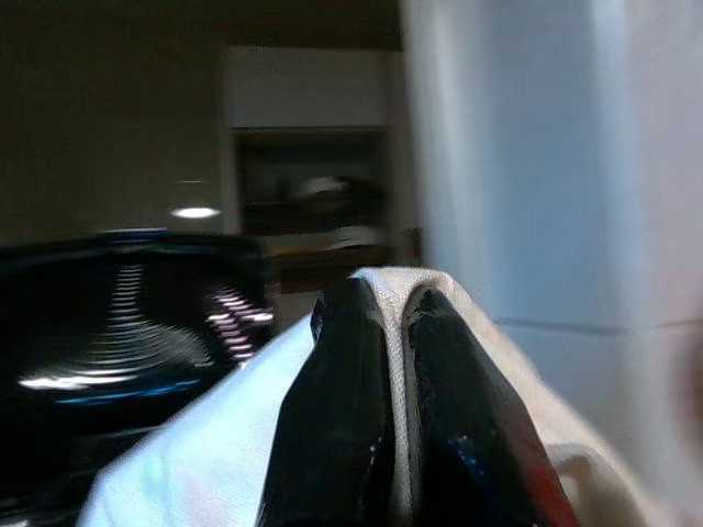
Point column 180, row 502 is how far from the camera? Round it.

10cm.

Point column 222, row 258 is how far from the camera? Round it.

85cm.

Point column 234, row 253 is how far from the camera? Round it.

86cm.

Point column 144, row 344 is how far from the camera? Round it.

78cm.

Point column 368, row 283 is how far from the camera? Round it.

9cm.

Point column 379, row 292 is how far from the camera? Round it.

8cm.

